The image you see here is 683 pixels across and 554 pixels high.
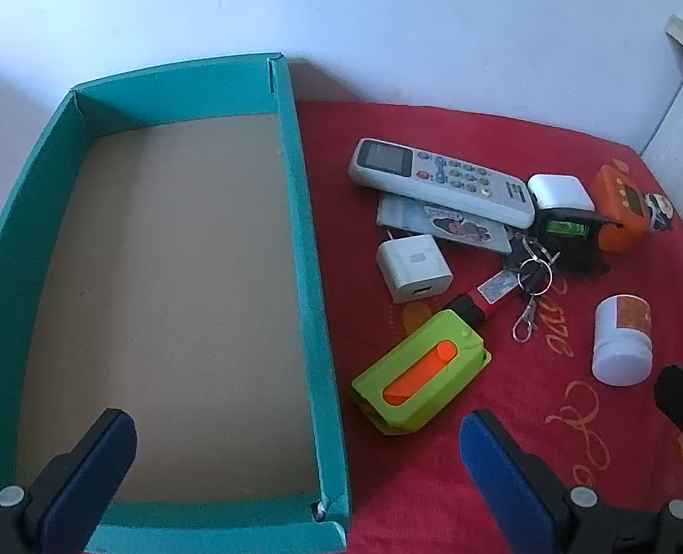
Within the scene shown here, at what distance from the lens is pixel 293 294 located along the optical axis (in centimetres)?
22.0

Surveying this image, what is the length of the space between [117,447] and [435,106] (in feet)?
1.159

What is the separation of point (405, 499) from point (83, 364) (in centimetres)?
18.2

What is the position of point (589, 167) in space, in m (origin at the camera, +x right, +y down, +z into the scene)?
(0.251, -0.109, 0.331)

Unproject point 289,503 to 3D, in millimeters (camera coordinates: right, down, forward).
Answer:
(-19, 95, 147)

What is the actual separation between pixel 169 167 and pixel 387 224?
0.167 metres

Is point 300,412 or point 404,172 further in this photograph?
point 404,172

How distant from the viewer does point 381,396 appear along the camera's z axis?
0.573 ft

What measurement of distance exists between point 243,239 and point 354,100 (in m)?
0.179

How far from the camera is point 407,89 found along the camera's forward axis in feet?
1.053

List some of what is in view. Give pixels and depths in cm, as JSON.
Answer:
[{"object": "white jar", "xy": [621, 340], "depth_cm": 18.1}, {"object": "white charger", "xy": [413, 270], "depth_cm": 21.2}, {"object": "white remote", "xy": [440, 180], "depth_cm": 25.1}, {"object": "empty teal cardboard box", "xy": [310, 277], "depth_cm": 16.6}, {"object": "card", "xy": [443, 224], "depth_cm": 24.0}]

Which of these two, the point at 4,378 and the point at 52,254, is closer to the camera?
the point at 4,378

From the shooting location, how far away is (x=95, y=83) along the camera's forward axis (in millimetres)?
264

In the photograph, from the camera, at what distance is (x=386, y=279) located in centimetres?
22.0

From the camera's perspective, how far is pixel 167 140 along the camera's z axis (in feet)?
0.953

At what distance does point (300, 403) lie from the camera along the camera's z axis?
7.37 inches

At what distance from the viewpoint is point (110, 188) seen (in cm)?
25.7

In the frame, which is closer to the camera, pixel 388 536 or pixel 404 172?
pixel 388 536
